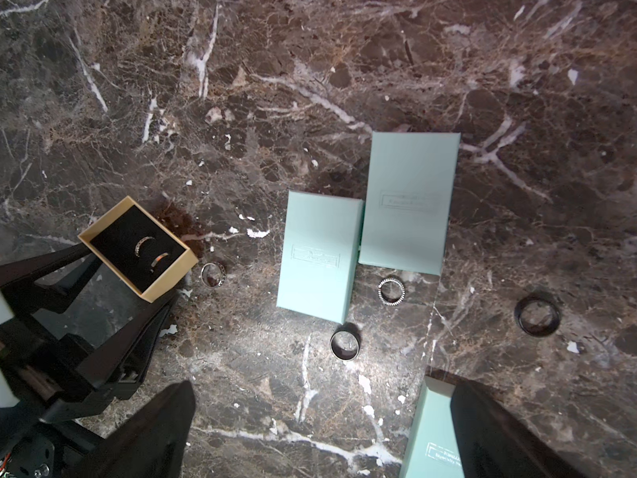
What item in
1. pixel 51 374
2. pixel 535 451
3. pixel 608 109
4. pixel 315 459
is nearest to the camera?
pixel 535 451

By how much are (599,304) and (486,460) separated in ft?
0.507

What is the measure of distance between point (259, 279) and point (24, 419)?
0.177m

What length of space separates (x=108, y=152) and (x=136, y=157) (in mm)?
37

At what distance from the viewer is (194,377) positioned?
253mm

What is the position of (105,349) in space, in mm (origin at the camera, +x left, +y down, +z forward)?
(150, 73, 187)

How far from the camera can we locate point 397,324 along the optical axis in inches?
7.90

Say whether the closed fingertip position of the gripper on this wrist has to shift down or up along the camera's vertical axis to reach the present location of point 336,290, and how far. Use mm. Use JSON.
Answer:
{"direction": "up", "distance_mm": 20}

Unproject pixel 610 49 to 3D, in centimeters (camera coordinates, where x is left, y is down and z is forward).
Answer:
(-17.3, -10.4, 16.1)

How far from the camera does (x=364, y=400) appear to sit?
21.0 centimetres

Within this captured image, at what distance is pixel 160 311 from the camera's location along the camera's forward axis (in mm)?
224

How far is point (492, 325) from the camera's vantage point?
18.3 cm

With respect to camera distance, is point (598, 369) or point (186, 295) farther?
point (186, 295)

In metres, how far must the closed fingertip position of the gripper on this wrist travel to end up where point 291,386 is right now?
0.150

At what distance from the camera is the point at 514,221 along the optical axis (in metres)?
0.177

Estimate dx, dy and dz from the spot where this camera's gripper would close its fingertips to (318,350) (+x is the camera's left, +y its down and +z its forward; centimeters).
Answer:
(0.1, 3.3, 12.4)

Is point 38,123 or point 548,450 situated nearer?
point 548,450

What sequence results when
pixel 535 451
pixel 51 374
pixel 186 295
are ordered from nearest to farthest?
pixel 535 451, pixel 51 374, pixel 186 295

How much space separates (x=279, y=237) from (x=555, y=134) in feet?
0.651

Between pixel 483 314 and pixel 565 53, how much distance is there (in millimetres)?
161

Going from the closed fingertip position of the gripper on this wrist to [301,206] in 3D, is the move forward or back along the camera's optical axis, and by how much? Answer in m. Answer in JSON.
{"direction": "forward", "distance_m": 0.091}

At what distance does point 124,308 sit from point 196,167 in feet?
0.518

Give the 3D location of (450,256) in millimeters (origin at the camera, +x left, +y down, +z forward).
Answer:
(-93, 12, 188)

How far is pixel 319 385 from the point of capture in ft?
0.720

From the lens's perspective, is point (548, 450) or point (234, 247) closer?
point (548, 450)

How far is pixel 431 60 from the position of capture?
0.613 ft

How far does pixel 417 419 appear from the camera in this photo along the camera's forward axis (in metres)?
0.189
